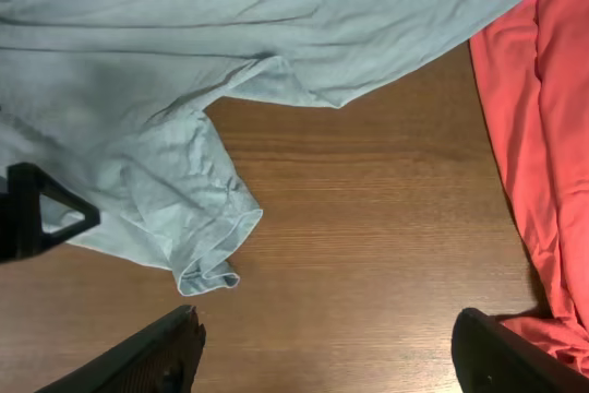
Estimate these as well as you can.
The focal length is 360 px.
Where does the fabric @ 575,59 sit relative to the end effector, in its frame, along all three axes? (Unit: m) Positive means right and up and forward.
Answer:
[+0.256, +0.049, +0.319]
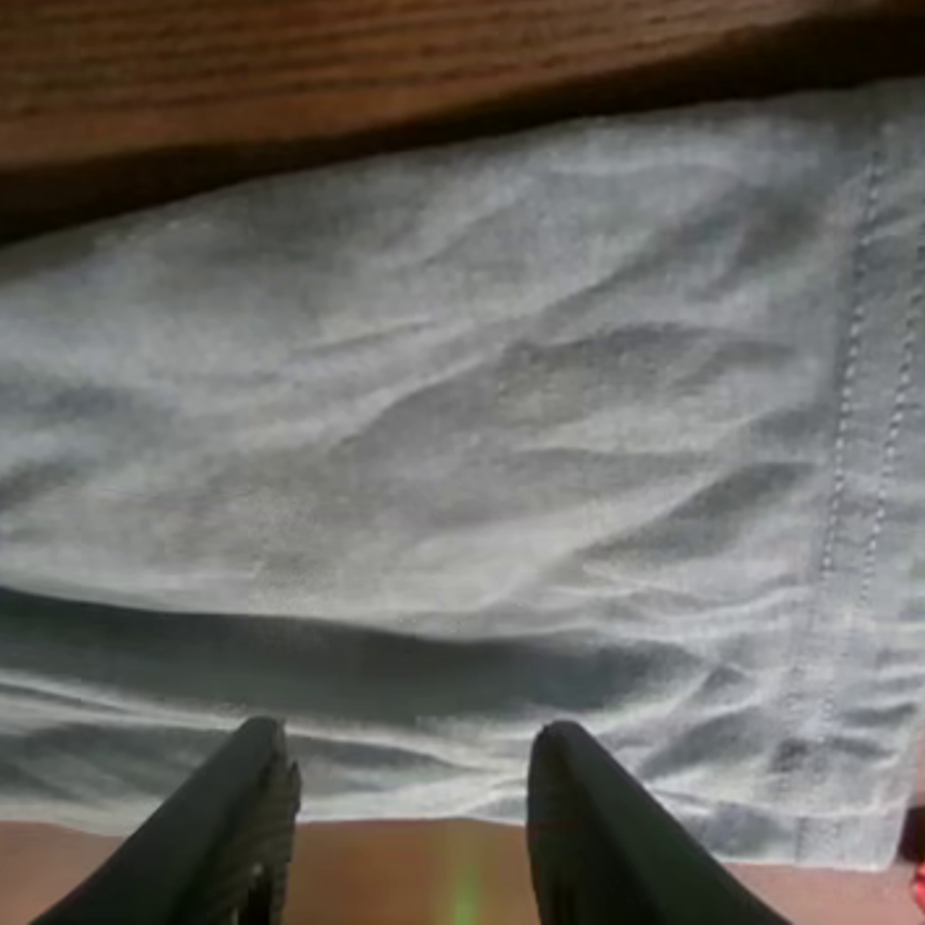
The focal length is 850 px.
Where does the fabric @ 429,450 sit relative to the end effector, in its frame, along all three axes? (Unit: m) Use signs: + is right and up and forward.
Answer:
[+0.003, +0.014, +0.053]
